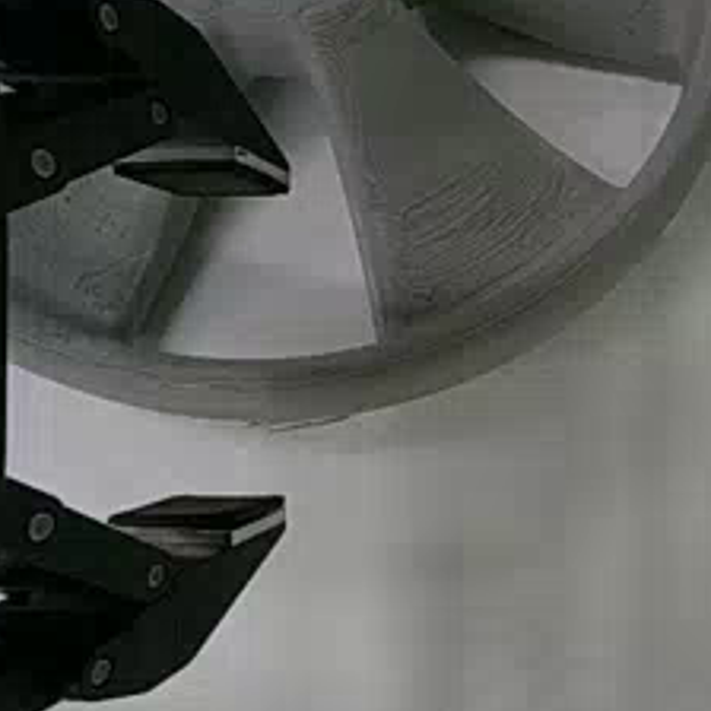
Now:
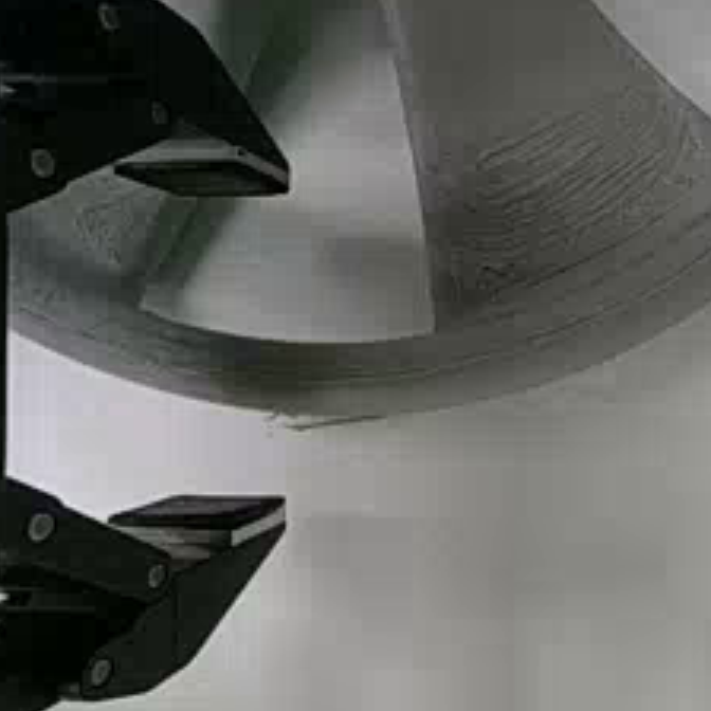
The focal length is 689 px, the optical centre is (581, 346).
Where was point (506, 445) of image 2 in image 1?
[442, 437]
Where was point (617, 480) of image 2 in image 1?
[535, 455]
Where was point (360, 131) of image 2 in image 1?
[303, 199]
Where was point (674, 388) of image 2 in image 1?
[573, 377]
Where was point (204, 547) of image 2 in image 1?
on the gripper
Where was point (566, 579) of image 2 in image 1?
[501, 540]
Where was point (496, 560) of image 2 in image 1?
[442, 531]
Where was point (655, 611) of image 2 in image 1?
[576, 557]
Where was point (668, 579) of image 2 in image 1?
[583, 530]
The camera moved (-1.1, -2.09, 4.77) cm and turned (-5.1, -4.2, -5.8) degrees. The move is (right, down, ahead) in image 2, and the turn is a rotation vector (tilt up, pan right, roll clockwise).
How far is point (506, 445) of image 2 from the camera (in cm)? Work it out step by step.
Same point in image 1: (442, 437)
Lens distortion: small
Corrected for the turn = (442, 437) rotated by (5.1, 4.2, 5.8) degrees = (489, 363)
Shift in y = 363 - 445 = -82 px
Pixels from centre = 363 - 346 = 17 px
Depth = (focal length * move down - pixels from centre * move ahead) / shift = (689 * (-2.09) - 17 * 4.77) / (-82) = (-1440.01 - 81.09) / (-82) = -1521.1 / (-82) = 18.5 cm
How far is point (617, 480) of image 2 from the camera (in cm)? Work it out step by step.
Same point in image 1: (535, 455)
Lens distortion: small
Corrected for the turn = (535, 455) rotated by (5.1, 4.2, 5.8) degrees = (578, 390)
Shift in y = 390 - 480 = -90 px
Pixels from centre = 390 - 346 = 44 px
Depth = (focal length * move down - pixels from centre * move ahead) / shift = (689 * (-2.09) - 44 * 4.77) / (-90) = (-1440.01 - 209.88) / (-90) = -1649.89 / (-90) = 18.3 cm
